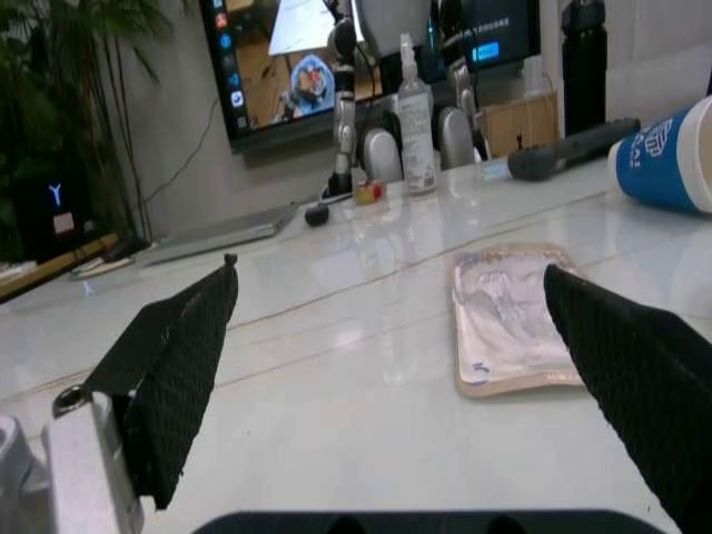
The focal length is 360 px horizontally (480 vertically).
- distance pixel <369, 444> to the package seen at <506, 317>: 12cm.
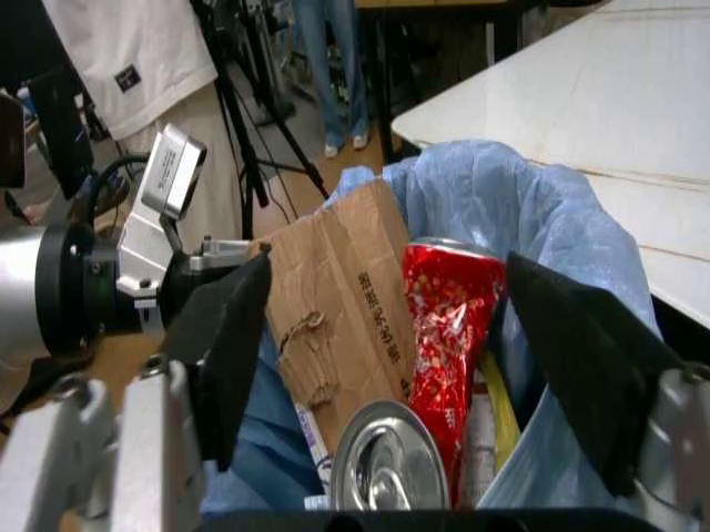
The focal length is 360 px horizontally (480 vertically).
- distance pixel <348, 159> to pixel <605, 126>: 211cm.
